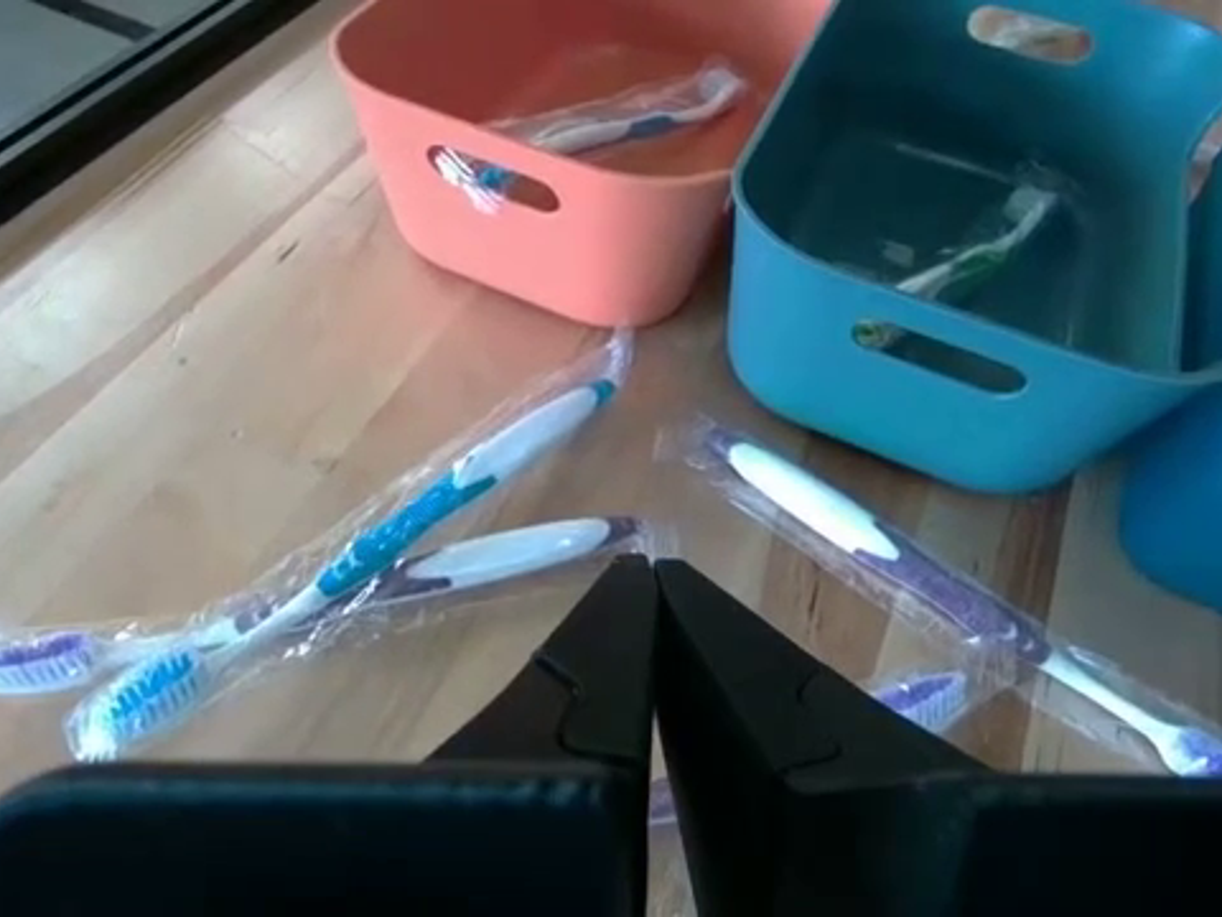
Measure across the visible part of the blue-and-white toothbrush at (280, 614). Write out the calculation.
Actual size ≈ 17.9 cm
Edges: (72, 748), (587, 419)
Apparent size = √((587 - 72)² + (748 - 419)²) = 611 px
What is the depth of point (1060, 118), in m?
0.346
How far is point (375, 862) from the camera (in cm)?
3.5
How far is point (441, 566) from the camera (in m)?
0.244
